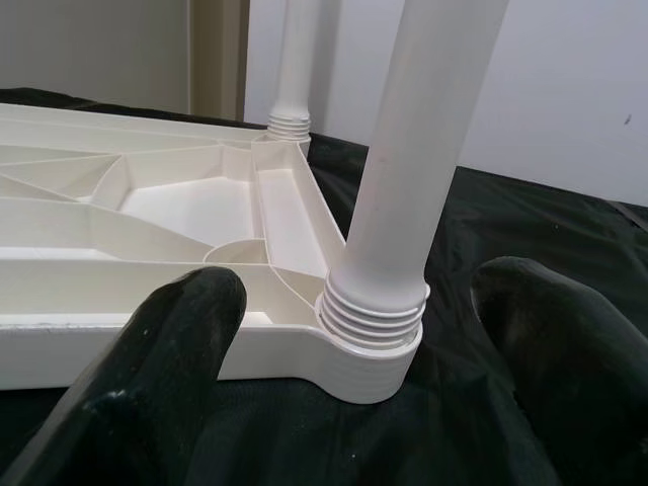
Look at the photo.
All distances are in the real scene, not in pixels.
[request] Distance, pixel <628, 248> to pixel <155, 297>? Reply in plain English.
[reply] Close to 47.9 centimetres.
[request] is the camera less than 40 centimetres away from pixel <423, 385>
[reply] Yes.
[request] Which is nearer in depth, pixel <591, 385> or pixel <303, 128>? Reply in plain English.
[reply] It's pixel <591, 385>.
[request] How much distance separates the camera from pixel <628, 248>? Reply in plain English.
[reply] It's about 41.4 centimetres away.
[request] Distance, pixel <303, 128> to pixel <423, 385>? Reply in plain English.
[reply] Close to 29.8 centimetres.
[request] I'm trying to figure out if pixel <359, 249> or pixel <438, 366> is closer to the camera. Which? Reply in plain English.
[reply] Looks like pixel <359, 249>.
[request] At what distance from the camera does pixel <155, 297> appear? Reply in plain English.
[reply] Roughly 7.6 centimetres from the viewpoint.
